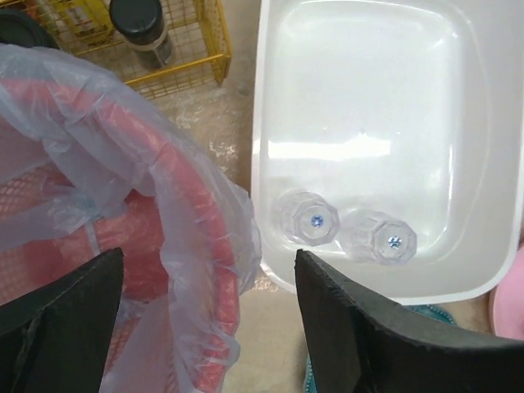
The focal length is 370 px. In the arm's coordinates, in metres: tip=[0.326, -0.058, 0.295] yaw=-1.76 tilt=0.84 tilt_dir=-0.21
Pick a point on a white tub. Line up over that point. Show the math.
White tub: pixel (388, 102)
Going straight down, the gripper lands at: (209, 236)
Error right in the image ≈ 0.211 m
Error up in the image ≈ 0.134 m
Image right, in the arm's axes = (cos(yaw), sin(yaw)) = (cos(-1.76), sin(-1.76)) = (-0.188, -0.982)
Image up, in the arm's axes = (-sin(yaw), cos(yaw)) = (0.982, -0.188)
Move = error right × image right + error up × image up = 0.211 × (-0.188, -0.982) + 0.134 × (0.982, -0.188) = (0.092, -0.232) m
New position = tip + move = (0.326, -0.058) + (0.092, -0.232) = (0.418, -0.290) m
Length of the move = √(0.092² + (-0.232)²) = 0.250 m
Already lined up (within 0.02 m)? 0.250 ≥ 0.02, so no
